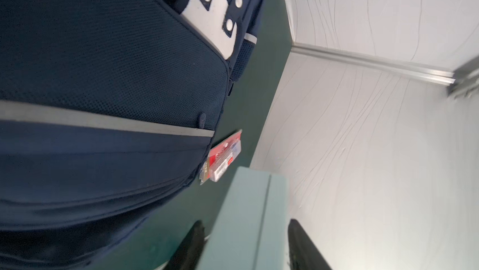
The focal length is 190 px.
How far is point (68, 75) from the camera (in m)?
0.114
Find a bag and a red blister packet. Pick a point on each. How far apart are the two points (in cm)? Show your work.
Bag: pixel (110, 65), depth ≈ 13.3 cm
Red blister packet: pixel (226, 150), depth ≈ 49.3 cm
Gap across the image ≈ 10.8 cm
Depth gap = 49.3 - 13.3 = 36.0 cm
Straight-line distance = √(gap across the image² + depth gap²) = √(10.8² + 36.0²) = 37.6 cm
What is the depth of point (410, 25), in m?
0.504
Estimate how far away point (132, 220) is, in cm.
19.1
